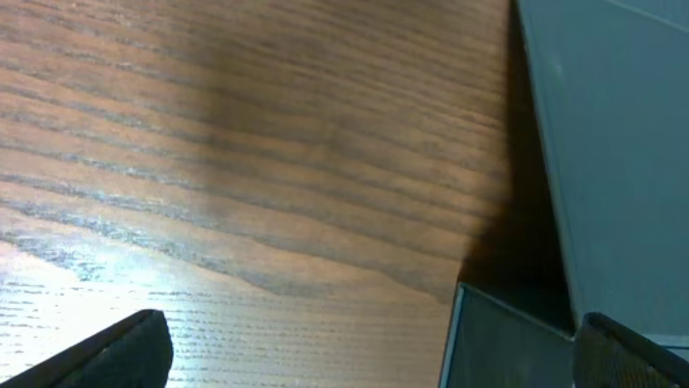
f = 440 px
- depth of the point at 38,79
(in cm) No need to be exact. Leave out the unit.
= 17
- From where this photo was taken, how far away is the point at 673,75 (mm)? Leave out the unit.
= 229
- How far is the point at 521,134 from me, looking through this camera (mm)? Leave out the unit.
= 229
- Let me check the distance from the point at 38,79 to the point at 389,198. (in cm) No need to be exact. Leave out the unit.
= 15
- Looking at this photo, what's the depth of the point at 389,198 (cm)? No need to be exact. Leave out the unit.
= 21
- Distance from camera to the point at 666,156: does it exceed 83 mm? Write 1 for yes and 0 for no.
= 1
